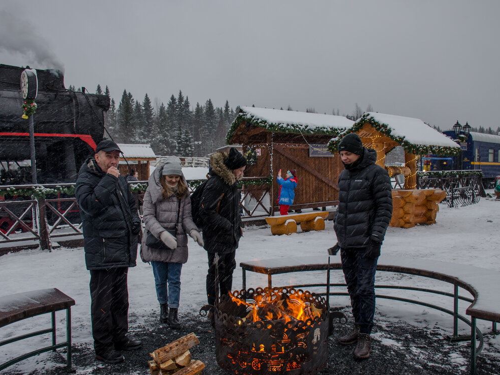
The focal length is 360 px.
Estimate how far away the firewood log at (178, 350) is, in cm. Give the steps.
Endpoints: (154, 359), (197, 338)
True size ≈ 37.8 cm
Size in pixels = √((197 − 154)² + (359 − 338)²) = 48 px
Depth = focal length × true size ÷ size in pixels = 360 × 37.8 ÷ 48 = 283.5 cm
